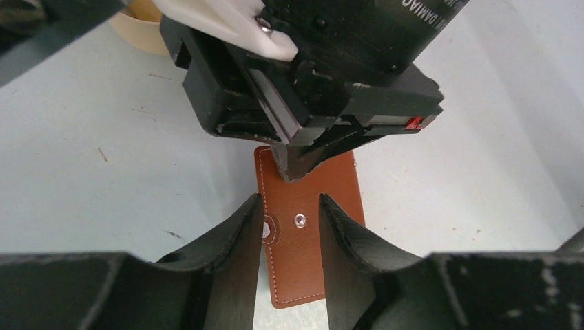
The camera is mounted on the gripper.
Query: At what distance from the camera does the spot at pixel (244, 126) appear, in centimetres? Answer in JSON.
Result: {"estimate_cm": 8.9}
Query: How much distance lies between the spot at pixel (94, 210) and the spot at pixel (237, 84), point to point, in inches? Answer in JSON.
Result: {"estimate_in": 6.5}
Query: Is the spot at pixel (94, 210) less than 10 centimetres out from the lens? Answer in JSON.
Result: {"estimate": false}
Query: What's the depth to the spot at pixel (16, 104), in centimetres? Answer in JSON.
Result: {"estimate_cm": 18.8}
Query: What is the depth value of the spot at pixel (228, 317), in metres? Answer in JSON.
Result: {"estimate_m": 0.067}
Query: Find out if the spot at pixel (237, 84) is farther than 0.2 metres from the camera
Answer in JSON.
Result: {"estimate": false}
